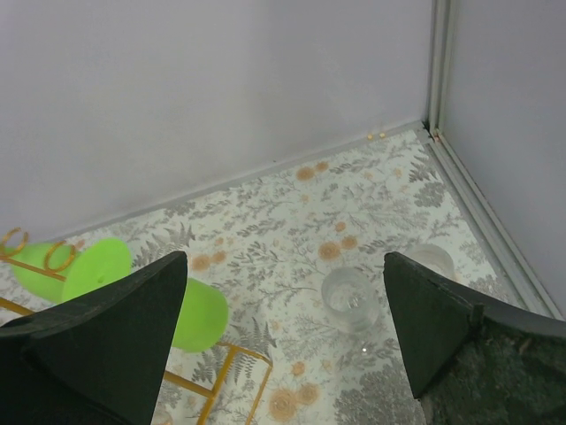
Input: Estimate how far from the lens the surface at (25, 118) is.
1) 24.4 inches
2) 38.5 inches
Output: 1)
Input: Distance between the surface at (240, 82) and the surface at (179, 104) please
1) 2.4 inches
2) 1.2 inches
3) 4.9 inches
4) 10.1 inches
Output: 3)
Input: I want to know how far the surface at (397, 13) is from the camera.
1) 44.4 inches
2) 22.9 inches
3) 11.9 inches
Output: 2)
Input: Depth estimate for the surface at (370, 182), please.
1) 17.9 inches
2) 27.6 inches
3) 11.6 inches
4) 7.5 inches
Output: 2)
Input: Which one is more distant from the lens: the surface at (240, 82) or the surface at (320, 181)?
1) the surface at (320, 181)
2) the surface at (240, 82)
Output: 1)
Input: What depth would a depth sensor at the camera report for the surface at (179, 104)?
1) 44.6 inches
2) 14.7 inches
3) 25.6 inches
Output: 3)
